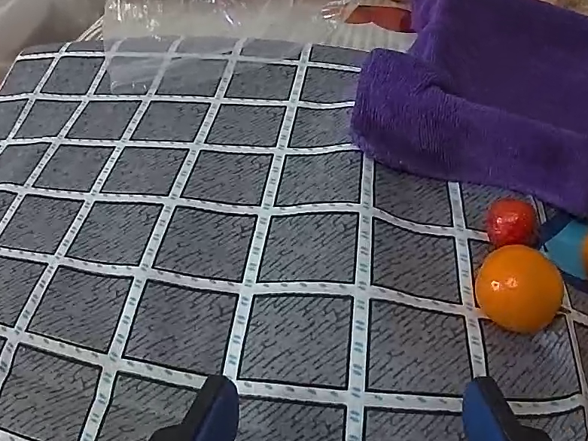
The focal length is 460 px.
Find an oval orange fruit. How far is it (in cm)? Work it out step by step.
Position in the image: (519, 285)
Edges: (501, 326), (538, 251)
Size in pixels = √((538 − 501)² + (326 − 251)²) = 84 px
Actual size ≈ 3.0 cm
Depth = focal length × actual size ÷ size in pixels = 460 × 3.0 ÷ 84 = 16.4 cm
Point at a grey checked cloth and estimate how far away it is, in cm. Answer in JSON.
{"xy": [105, 248], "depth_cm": 17.3}
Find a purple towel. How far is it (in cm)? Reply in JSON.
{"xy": [516, 92], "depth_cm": 26.5}
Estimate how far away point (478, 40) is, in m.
0.291
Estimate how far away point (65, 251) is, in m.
0.169
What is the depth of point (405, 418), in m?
0.141
